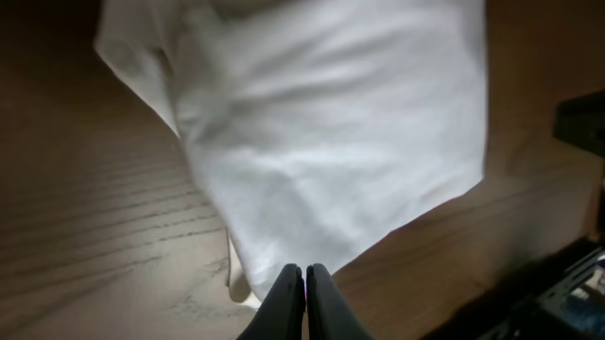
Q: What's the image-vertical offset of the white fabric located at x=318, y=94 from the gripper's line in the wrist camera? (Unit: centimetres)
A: Up by 3.5 cm
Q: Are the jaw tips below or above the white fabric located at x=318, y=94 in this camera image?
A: Below
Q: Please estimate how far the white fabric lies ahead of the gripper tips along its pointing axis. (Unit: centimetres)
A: Approx. 10.0 cm
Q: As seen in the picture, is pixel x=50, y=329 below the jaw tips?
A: Yes
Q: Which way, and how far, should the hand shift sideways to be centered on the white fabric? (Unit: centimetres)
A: Right by 0.8 cm
